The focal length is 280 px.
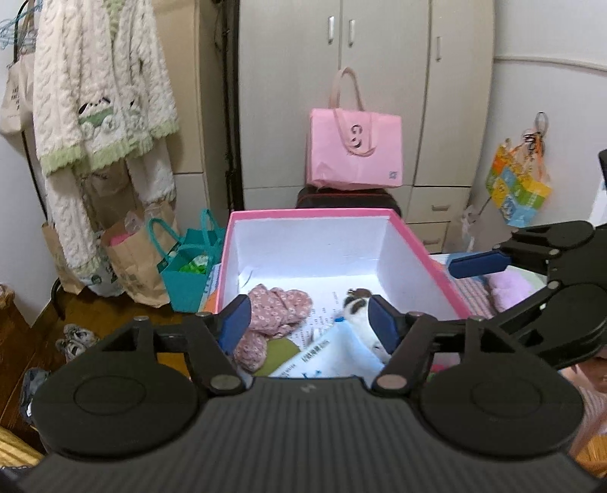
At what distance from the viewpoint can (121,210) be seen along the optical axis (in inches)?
42.80

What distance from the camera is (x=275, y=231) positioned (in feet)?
1.143

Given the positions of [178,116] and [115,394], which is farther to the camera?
[178,116]

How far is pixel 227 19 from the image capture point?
2.917ft

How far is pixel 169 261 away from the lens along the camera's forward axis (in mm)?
903

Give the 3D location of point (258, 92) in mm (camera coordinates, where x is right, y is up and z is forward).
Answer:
(-163, 479, 867)

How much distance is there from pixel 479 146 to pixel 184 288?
1.335m

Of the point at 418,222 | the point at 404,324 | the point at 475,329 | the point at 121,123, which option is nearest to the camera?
the point at 475,329

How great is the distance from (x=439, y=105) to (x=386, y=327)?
1.117 meters

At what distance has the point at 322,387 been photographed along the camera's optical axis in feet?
0.189

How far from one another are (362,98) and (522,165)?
0.620 metres

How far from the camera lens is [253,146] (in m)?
0.965

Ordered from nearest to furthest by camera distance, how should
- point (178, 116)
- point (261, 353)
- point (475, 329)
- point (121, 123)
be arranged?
point (475, 329) → point (261, 353) → point (121, 123) → point (178, 116)

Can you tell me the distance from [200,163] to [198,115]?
0.200 m

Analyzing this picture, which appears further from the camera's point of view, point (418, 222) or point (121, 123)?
point (418, 222)

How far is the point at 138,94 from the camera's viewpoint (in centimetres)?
72.5

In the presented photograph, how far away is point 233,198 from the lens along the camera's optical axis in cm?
117.0

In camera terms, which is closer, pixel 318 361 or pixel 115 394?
pixel 115 394

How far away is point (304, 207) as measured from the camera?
0.920 metres

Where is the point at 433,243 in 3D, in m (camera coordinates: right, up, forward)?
(0.635, -0.048, 1.321)

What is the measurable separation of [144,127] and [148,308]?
0.797 meters

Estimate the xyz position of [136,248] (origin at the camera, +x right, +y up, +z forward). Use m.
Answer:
(-0.584, -0.051, 0.845)

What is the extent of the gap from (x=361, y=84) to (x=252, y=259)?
2.664ft
